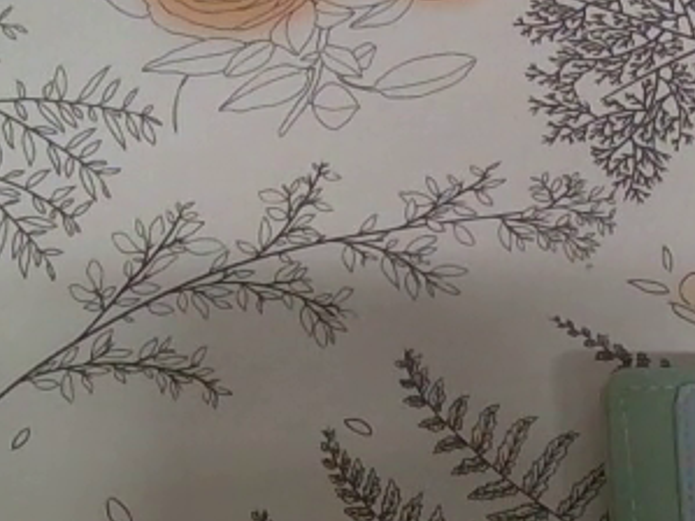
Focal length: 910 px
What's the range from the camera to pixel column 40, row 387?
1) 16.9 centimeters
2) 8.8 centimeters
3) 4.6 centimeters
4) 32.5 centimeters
1
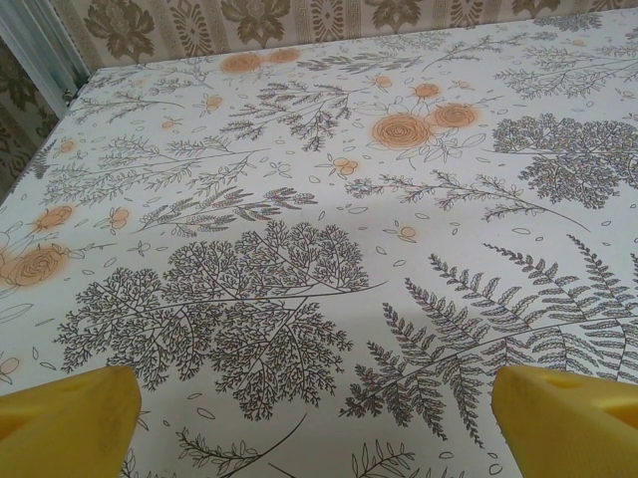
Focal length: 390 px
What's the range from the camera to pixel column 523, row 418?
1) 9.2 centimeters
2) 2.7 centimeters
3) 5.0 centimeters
1
